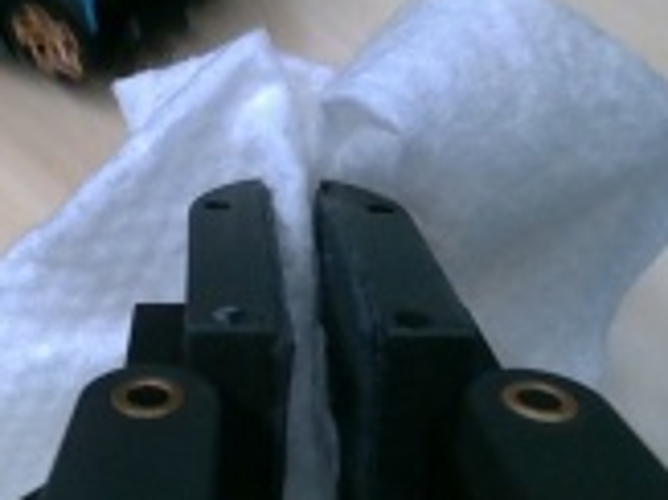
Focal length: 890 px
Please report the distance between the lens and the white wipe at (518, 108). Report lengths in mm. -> 118 mm
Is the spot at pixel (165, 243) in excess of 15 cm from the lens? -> no
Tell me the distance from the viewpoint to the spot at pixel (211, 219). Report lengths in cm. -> 9.2 cm
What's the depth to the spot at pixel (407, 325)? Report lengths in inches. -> 3.0 in
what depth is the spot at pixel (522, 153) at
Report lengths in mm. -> 121 mm
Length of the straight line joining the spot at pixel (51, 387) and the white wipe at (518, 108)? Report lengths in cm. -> 6.9 cm
